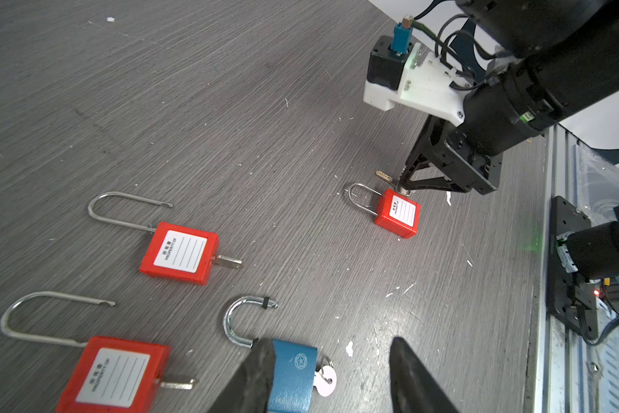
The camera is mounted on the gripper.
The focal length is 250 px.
Toward which side of the frame must the shackle at (x=36, y=339) be moved to get to the blue padlock at (x=296, y=376)? Say left or right. Return JSON.
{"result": "right"}
which direction does the shackle at (x=36, y=339) need to be dragged to reach the red padlock at (x=180, y=257), right or left? Return JSON.
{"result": "right"}
Which direction on screen, down or up, brings the shackle at (x=36, y=339) to the red padlock at (x=180, y=257)? Return JSON.
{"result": "up"}
Up or down in the image: which way must the blue padlock at (x=296, y=376) move to reach the red padlock at (x=180, y=257)? Return JSON.
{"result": "up"}
Is the gripper's fingertip position short of the blue padlock at (x=296, y=376) after moving 8 cm forward? Return JSON.
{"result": false}
